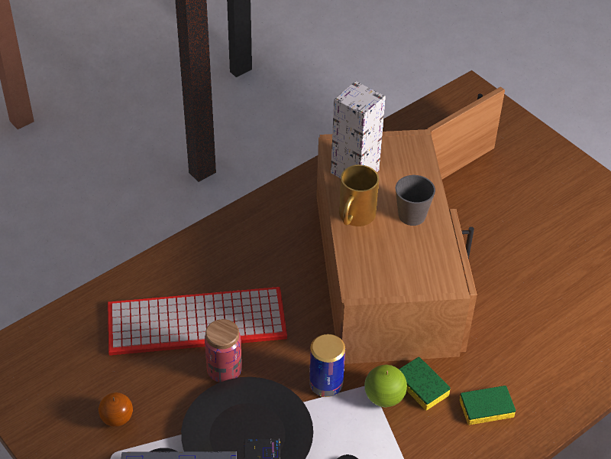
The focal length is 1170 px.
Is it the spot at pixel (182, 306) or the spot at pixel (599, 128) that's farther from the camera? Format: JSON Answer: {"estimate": "spot at pixel (599, 128)"}
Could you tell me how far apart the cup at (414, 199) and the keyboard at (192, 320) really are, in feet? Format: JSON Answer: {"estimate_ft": 1.7}
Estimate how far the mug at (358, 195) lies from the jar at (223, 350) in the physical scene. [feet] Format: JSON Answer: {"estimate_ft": 1.3}
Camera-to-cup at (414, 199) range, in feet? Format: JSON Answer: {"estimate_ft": 7.8}
